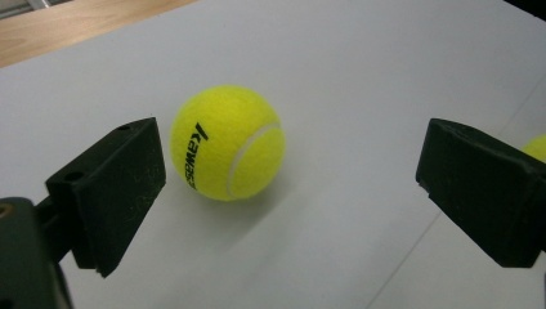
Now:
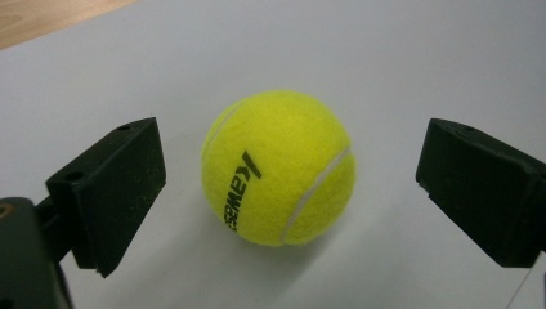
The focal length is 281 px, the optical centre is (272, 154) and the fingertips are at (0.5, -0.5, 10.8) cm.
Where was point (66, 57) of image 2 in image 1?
[64, 70]
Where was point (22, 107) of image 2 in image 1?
[26, 110]
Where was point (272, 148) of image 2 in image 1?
[216, 119]
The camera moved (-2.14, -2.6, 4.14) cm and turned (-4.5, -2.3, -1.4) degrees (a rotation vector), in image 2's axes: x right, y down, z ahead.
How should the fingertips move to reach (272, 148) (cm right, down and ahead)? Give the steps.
Same point in image 1: (216, 119)
Lens distortion: small
Corrected for the turn = (216, 119) rotated by (4.5, 2.3, 1.4) degrees = (228, 95)
Parallax in y = 95 - 148 = -53 px
Pixels from centre = 95 - 154 = -59 px
Depth = (focal length * move down - pixels from centre * move ahead) / parallax = (281 * (-2.6) - (-59) * 4.14) / (-53) = (-730.6 - (-244.26)) / (-53) = -486.34 / (-53) = 9.2 cm
Right of the camera = (x - centre x) * depth / focal length = (272 - 272) * 9.2 / 281 = 0.0 cm
Down from the camera = (y - centre y) * depth / focal length = (148 - 154) * 9.2 / 281 = -0.2 cm
From the fingertips = (right, down, depth) - fingertips = (0.0, -0.2, 9.2) - (0.5, -0.5, 10.8) = (-0.5, 0.3, -1.6) cm
Between the fingers? yes
